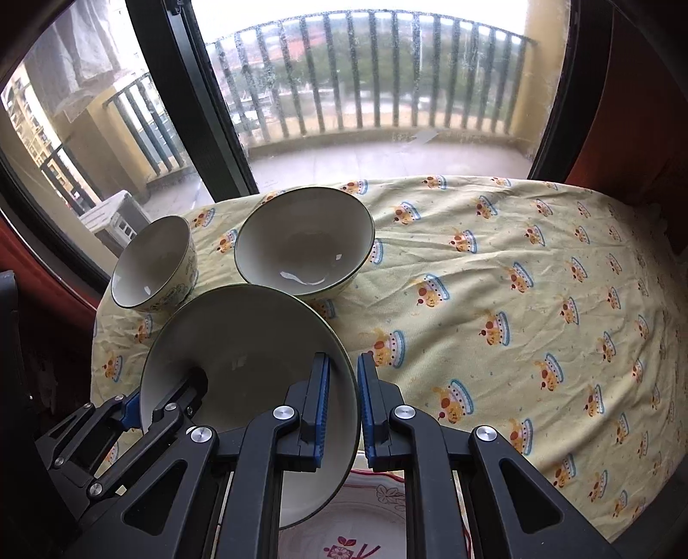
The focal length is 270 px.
Prompt: How far does the spot at pixel [342, 262] lie from the point of view of this shot? Measure in cm. Return JSON.
Response: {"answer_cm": 24.6}

Prompt: From this vantage point, how far off is the spot at pixel [209, 257]? Measure in cm. Return JSON.
Response: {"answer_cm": 31.9}

Prompt: What is the distance between the camera and the spot at pixel [427, 357]? Measure in cm. Return JSON.
Response: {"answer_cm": 23.0}

Prompt: In this picture, how far from the camera is the spot at pixel [297, 270]? Measure in cm. Return JSON.
Response: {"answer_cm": 26.0}

Prompt: As seen in the photo, which lies farther from the camera: the spot at pixel [480, 356] or the spot at pixel [394, 182]? Return JSON.
Response: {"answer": "spot at pixel [394, 182]"}

Prompt: Say how far the spot at pixel [394, 182] is from the spot at pixel [427, 357]. Measure in cm. Return JSON.
Response: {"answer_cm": 24.7}

